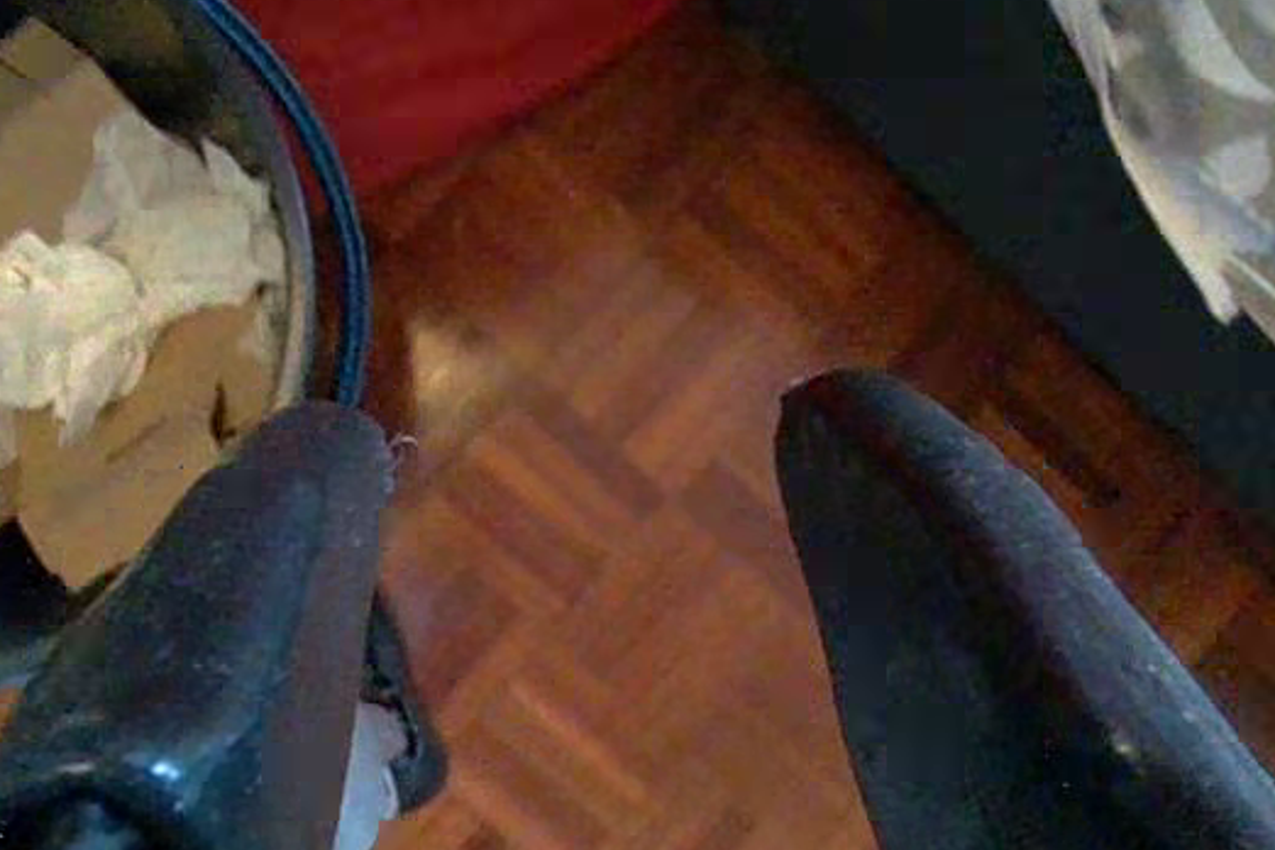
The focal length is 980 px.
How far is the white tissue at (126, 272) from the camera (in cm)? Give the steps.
Real size: about 15.9 cm
Opposite edges: (5, 404), (233, 158)
Size in pixels = sqrt((233 - 5)^2 + (404 - 158)^2) = 335 px
Depth = focal length * real size / size in pixels = 980 * 15.9 / 335 = 46.5 cm
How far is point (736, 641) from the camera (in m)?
0.669
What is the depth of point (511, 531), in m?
0.651
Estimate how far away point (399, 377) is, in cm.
63.9
